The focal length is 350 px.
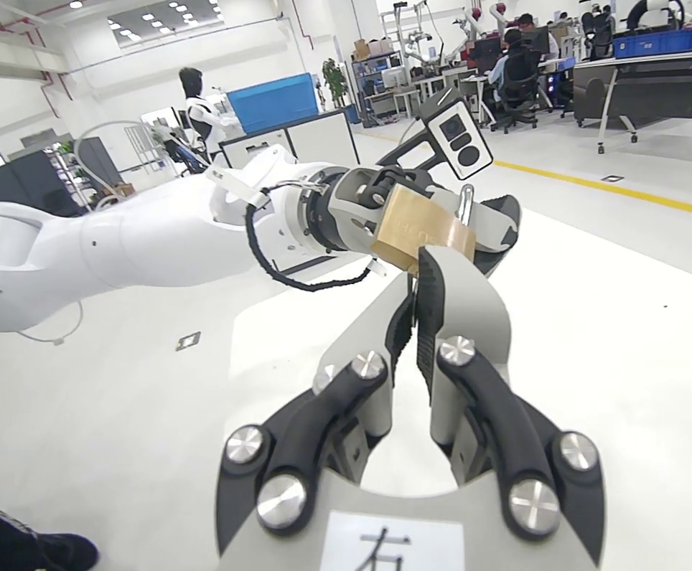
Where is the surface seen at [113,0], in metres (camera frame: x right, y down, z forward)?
(-3.840, -4.633, 5.441)

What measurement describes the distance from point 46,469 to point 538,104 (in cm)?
609.4

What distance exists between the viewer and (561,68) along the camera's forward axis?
3.871 meters

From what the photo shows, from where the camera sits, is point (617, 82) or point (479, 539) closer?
point (479, 539)

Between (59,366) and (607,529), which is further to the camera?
(59,366)

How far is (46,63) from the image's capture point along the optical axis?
5.458m

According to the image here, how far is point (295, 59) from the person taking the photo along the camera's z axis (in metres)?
6.198

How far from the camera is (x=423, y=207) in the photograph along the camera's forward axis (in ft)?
0.542

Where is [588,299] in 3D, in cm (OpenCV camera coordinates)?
(30.4, 1.8, 38.8)

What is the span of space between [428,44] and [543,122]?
9.319 feet

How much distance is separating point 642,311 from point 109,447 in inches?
80.16

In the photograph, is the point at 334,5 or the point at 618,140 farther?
the point at 334,5

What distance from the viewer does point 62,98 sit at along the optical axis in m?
5.851

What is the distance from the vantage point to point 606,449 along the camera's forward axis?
0.252 metres

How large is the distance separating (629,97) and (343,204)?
3450mm

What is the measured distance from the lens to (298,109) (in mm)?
2157

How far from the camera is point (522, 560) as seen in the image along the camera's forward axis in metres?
0.055
